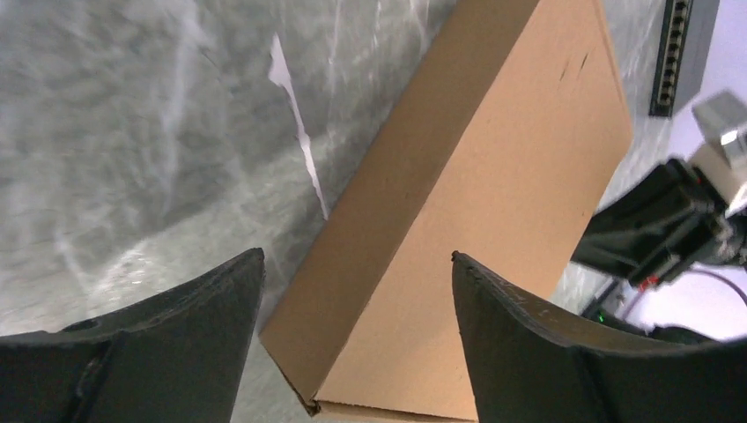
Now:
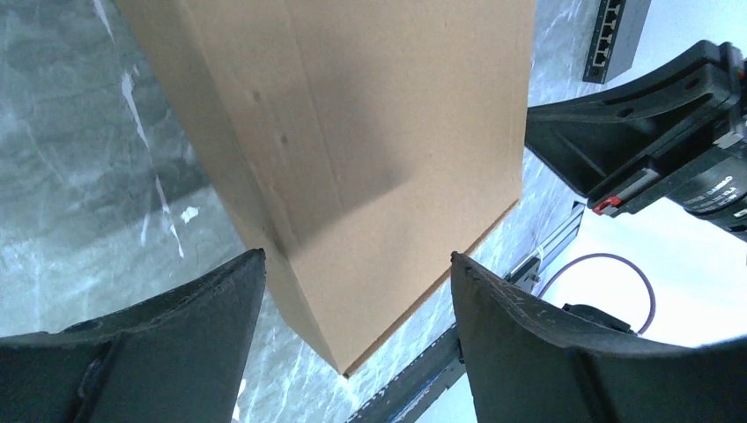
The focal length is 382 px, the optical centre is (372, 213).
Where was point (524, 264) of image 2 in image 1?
[606, 287]
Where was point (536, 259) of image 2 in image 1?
[616, 282]
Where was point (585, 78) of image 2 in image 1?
[651, 113]
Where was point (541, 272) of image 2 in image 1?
[624, 291]
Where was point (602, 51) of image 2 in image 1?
[665, 90]
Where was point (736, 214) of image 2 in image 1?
out of view
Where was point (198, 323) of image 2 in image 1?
on the gripper
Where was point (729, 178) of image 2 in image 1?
out of view
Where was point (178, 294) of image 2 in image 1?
on the gripper
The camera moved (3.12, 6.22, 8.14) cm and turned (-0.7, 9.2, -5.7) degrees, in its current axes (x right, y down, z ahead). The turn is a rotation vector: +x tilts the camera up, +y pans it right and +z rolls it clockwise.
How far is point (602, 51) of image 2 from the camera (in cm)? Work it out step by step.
Match in image 1: (665, 90)
Lens distortion: small
Without the rotation = (665, 90) rotated by (0.7, -9.2, 5.7) degrees = (588, 122)
Parallax in y = 122 - 51 = 71 px
Pixels from centre = 122 - 213 = -91 px
Depth = (focal length × move down - pixels from centre × move ahead) / parallax = (382 × 6.22 - (-91) × 8.14) / 71 = (2376.04 - (-740.74)) / 71 = 3116.78 / 71 = 43.9 cm
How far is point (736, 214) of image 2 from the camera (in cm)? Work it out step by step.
Match in image 1: out of view, so can't triangulate
Estimated depth ≈ 22.3 cm
